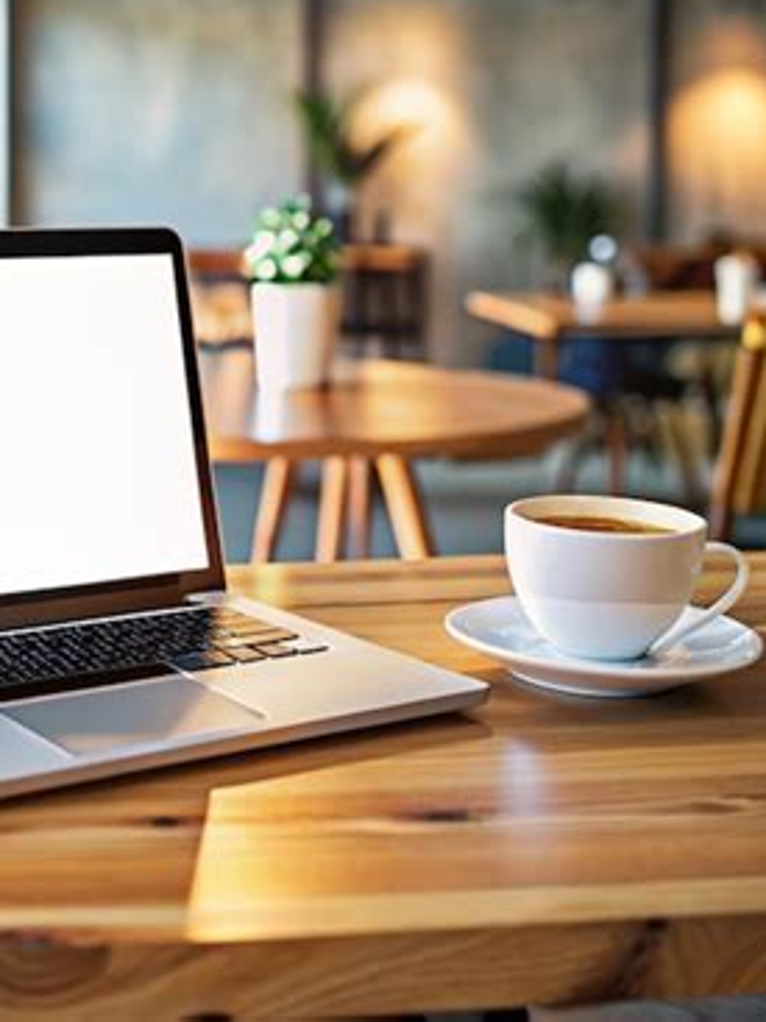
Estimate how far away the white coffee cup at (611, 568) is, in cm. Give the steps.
Edge pixels: (508, 577), (749, 577)
Actual size ≈ 13.2 cm
Size in pixels = 749 - 508 = 241 px
Focal length ≈ 1660 px
Depth = focal length × actual size / size in pixels = 1660 × 13.2 / 241 = 90.9 cm
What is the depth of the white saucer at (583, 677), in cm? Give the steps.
Edge pixels: (443, 628), (762, 656)
Actual size ≈ 17.9 cm
Size in pixels = √((762 - 443)² + (656 - 628)²) = 320 px
Depth = focal length × actual size / size in pixels = 1660 × 17.9 / 320 = 92.9 cm
